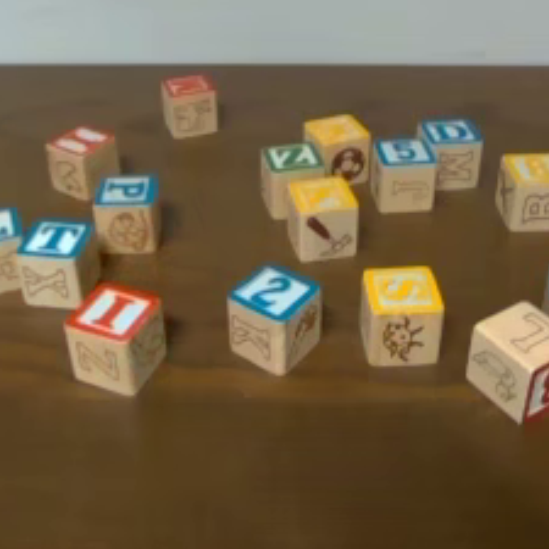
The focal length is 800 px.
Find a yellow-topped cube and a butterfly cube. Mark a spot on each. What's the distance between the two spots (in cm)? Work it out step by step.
Yellow-topped cube: pixel (401, 294), depth ~ 32.8 cm
Butterfly cube: pixel (118, 320), depth ~ 32.1 cm
Gap in the image plane ~ 11.6 cm
Depth gap = 32.8 - 32.1 = 0.7 cm
Straight-line distance = sqrt(gap in the image plane**2 + depth gap**2) = sqrt(11.6**2 + 0.7**2) = 11.6 cm
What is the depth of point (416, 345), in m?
0.329
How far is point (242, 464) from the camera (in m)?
0.296
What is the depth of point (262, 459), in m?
0.297
